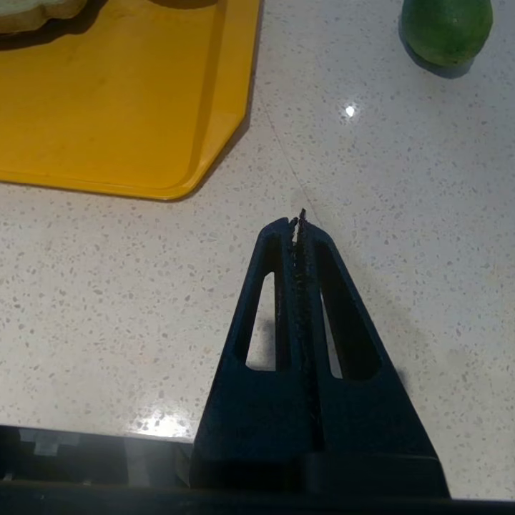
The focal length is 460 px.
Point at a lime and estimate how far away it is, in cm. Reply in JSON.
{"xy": [444, 23], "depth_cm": 35.1}
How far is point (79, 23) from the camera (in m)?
0.39
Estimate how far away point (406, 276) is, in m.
0.34
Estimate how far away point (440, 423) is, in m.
0.31
